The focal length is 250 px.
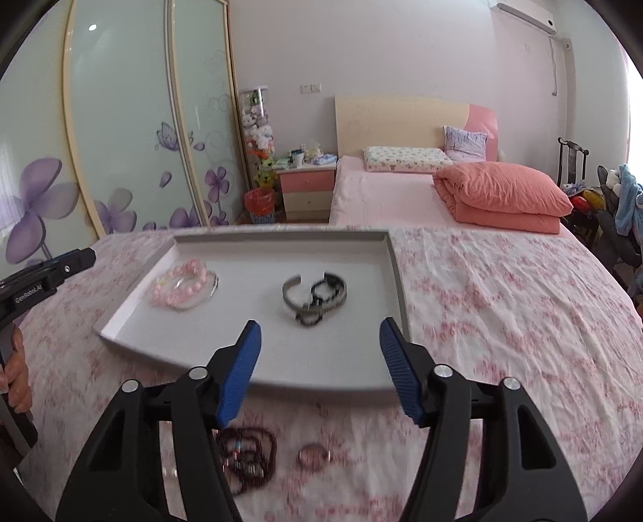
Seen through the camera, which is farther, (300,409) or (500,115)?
(500,115)

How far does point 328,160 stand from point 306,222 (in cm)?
55.0

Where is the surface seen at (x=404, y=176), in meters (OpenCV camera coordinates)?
(0.556, -0.564, 1.523)

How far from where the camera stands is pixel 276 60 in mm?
1604

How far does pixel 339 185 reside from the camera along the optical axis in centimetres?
148.0

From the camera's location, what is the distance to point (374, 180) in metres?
1.490

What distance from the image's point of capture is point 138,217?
1011mm

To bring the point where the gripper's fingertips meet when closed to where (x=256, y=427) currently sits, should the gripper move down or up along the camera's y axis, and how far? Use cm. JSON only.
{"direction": "down", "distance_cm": 8.8}

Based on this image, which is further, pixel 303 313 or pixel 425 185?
pixel 425 185

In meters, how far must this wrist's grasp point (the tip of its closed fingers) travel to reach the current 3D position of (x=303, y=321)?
0.108

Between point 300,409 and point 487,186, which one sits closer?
point 300,409

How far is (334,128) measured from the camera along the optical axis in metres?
1.940

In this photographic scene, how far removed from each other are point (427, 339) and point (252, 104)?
7.057ft

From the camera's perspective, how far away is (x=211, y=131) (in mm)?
1569

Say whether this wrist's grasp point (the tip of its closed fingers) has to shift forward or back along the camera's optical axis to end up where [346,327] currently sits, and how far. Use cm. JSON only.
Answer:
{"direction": "forward", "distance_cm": 9.8}

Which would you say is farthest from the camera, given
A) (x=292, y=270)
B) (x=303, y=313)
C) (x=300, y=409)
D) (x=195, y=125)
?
(x=195, y=125)

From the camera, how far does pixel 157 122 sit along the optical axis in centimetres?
102.8

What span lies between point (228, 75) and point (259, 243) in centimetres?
219.9

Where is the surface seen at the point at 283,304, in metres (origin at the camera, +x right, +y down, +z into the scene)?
(-0.039, 0.047, 0.257)

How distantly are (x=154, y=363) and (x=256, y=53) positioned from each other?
2.418 metres

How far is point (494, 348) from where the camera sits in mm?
181

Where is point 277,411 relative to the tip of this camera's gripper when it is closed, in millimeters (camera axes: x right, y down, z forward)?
(-34, 79, 33)

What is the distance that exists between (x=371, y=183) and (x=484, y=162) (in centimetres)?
70.0

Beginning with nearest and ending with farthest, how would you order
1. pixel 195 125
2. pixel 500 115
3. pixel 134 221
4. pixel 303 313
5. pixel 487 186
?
pixel 303 313
pixel 487 186
pixel 134 221
pixel 195 125
pixel 500 115

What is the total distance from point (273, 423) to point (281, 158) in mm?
2250

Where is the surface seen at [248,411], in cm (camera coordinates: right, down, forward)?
(-5.6, 11.8, 16.2)

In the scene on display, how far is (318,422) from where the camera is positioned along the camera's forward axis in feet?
0.504
